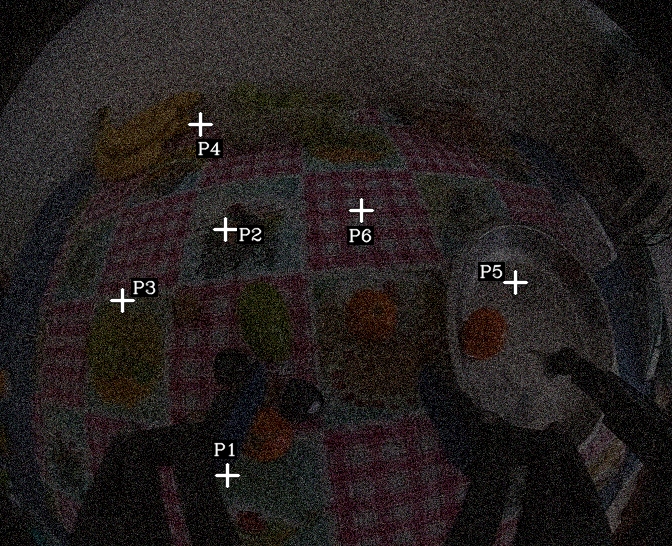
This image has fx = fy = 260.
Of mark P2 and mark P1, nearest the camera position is mark P1.
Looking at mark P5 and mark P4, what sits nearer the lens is mark P5.
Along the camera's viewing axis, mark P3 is 18.8 centimetres out.
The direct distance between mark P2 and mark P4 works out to 27.5 centimetres.
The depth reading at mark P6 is 23.6 centimetres.
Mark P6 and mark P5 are 17.0 centimetres apart.
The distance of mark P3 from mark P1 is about 18.9 centimetres.
